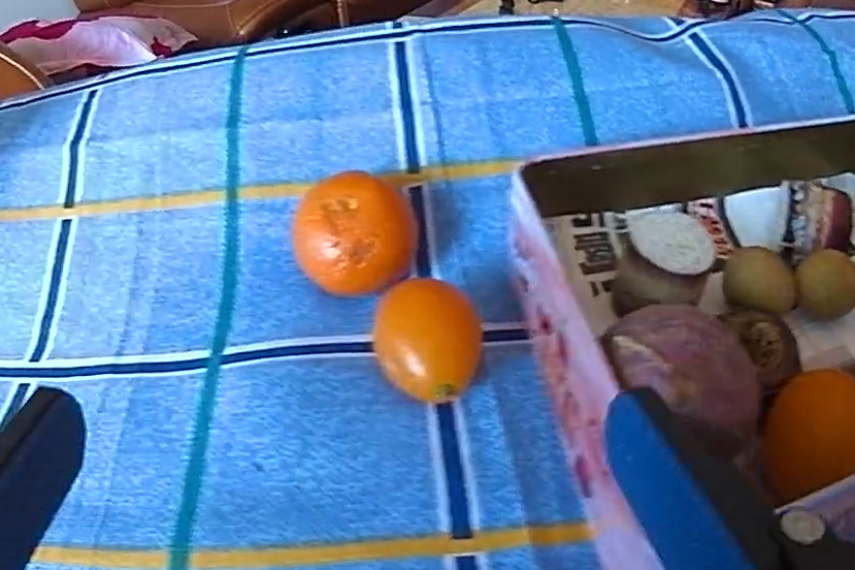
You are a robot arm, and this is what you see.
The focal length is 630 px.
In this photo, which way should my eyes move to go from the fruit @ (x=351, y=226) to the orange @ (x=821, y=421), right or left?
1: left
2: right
2: right
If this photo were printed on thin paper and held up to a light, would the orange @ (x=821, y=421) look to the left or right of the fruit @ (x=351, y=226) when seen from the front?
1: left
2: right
2: right
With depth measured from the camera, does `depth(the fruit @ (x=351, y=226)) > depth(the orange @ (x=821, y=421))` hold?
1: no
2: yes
2: yes
